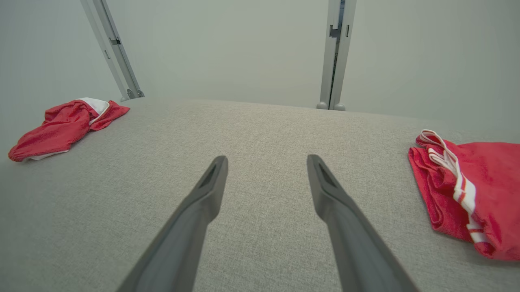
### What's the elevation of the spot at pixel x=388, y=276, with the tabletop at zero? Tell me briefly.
Its height is 0.136 m.

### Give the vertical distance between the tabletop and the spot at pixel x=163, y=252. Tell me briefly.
Its height is 0.142 m.

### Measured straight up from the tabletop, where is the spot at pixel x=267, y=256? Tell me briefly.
Its height is 0.000 m.

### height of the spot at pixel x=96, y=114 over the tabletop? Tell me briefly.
Its height is 0.023 m.

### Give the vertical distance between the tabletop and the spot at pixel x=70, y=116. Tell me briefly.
It's 0.030 m up.

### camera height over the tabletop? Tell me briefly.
The camera is at 0.200 m.

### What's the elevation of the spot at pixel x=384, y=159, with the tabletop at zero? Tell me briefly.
Its height is 0.000 m.

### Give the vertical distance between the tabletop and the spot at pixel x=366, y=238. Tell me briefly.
Its height is 0.135 m.

